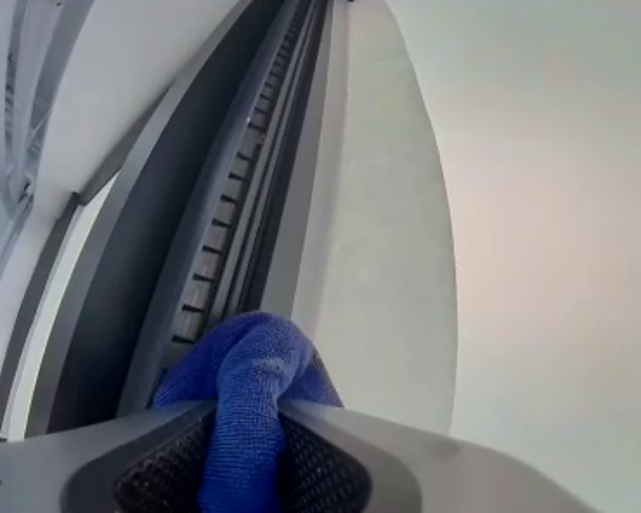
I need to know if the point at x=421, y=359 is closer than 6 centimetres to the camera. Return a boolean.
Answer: False
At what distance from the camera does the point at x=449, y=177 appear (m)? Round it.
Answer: Roughly 0.16 metres from the viewpoint.
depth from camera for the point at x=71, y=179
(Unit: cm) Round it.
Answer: It's roughly 101 centimetres from the lens.
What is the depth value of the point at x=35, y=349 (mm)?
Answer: Roughly 755 millimetres.
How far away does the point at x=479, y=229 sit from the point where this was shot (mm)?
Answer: The depth is 137 millimetres.
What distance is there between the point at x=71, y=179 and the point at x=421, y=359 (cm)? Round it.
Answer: Around 173 centimetres, point to point.
